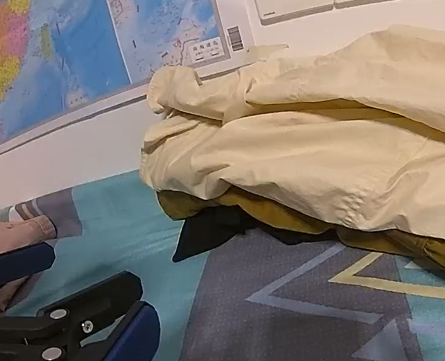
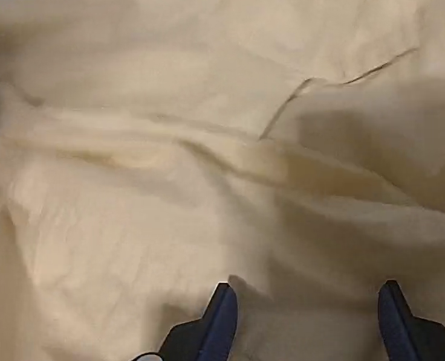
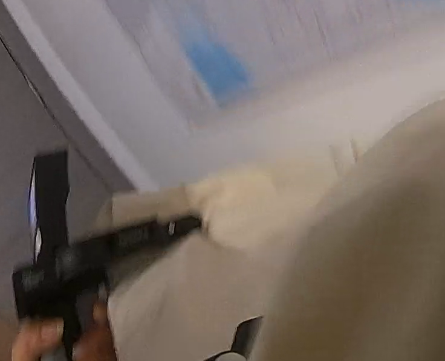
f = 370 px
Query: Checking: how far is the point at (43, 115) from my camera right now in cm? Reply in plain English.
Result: That's 129.5 cm.
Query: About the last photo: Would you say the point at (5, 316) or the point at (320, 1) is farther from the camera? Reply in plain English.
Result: The point at (5, 316), I'd say.
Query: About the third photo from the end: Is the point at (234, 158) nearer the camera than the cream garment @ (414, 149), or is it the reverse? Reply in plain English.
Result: That's the cream garment @ (414, 149).
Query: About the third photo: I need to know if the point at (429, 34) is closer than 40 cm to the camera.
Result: Yes.
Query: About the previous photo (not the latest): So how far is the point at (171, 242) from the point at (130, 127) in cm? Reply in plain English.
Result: The distance is about 6.4 cm.
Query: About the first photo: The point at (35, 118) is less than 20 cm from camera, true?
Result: No.
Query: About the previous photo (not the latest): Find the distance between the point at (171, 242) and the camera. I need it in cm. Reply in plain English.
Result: That's 14.6 cm.
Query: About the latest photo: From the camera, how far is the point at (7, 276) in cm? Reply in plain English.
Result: 126.0 cm.
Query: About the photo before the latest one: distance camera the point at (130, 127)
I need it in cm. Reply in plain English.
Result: The camera is 17.7 cm from the point at (130, 127).
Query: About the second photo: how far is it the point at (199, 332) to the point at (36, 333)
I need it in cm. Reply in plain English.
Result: 10.7 cm or so.
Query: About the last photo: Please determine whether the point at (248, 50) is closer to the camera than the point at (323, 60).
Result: No.
